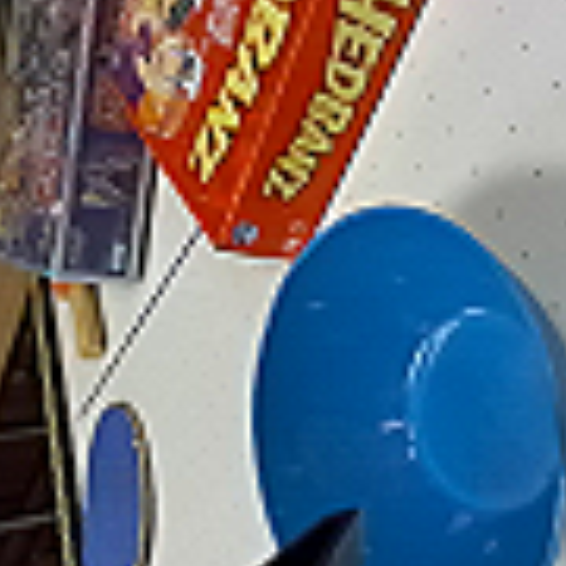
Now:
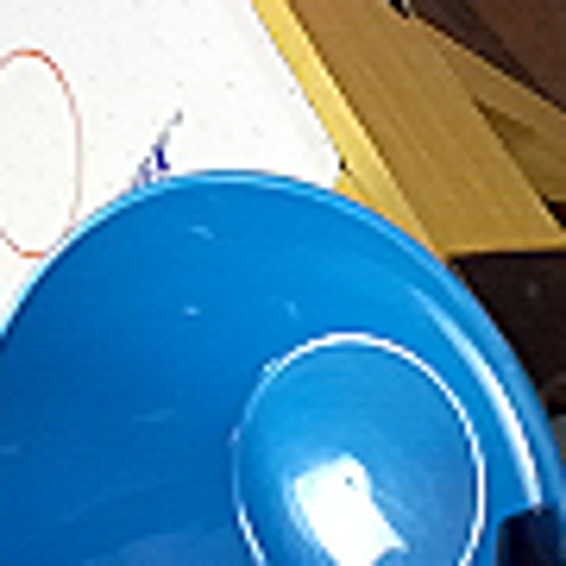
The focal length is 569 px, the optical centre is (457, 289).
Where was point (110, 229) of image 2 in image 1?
moved
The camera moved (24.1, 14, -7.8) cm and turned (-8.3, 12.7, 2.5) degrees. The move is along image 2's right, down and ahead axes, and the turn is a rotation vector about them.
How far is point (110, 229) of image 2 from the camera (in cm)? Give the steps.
Same point in image 1: it moved, so can't triangulate
Estimated depth ≈ 13.4 cm
